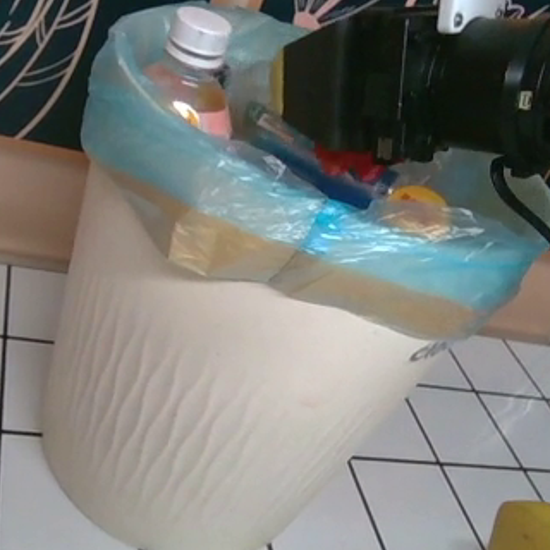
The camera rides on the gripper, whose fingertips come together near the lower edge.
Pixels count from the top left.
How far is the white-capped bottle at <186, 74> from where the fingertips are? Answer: 28.3 cm
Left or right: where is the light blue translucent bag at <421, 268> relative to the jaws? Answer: Right
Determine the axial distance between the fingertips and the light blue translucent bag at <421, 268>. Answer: 19.1 cm
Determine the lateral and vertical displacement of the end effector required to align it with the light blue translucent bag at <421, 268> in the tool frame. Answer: Right: 9.9 cm, then down: 4.9 cm
